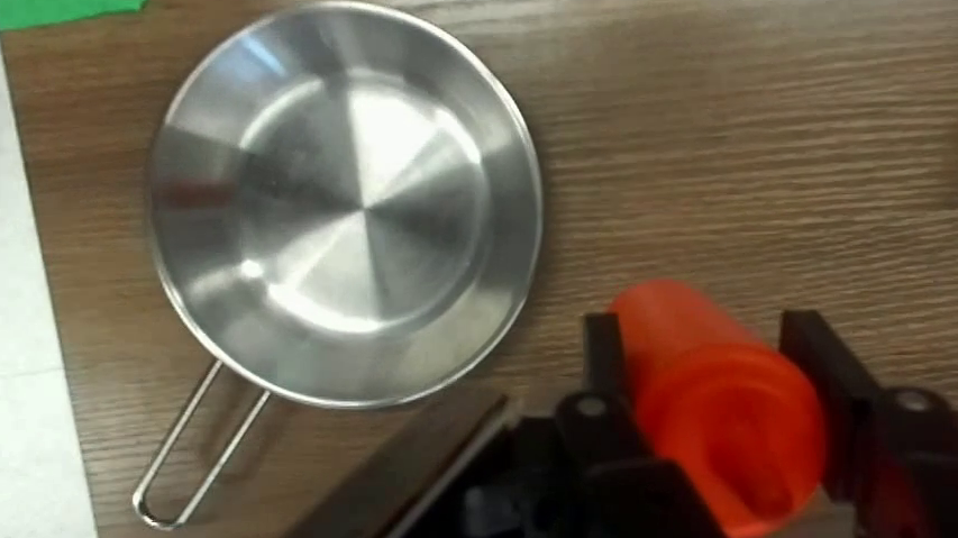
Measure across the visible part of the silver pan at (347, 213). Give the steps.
True span ≈ 13.2 cm
Edge pixels: (154, 261), (531, 278)
Apparent span = √((531 − 154)² + (278 − 261)²) = 377 px
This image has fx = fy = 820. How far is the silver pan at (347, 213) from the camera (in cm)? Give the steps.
Depth = focal length × true span ÷ apparent span = 820 × 13.2 ÷ 377 = 28.7 cm
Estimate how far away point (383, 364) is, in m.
0.307
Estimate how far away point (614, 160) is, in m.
0.304
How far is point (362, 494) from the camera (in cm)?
10.2
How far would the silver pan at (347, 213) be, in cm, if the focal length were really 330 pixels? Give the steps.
Depth = focal length × true span ÷ apparent span = 330 × 13.2 ÷ 377 = 11.6 cm
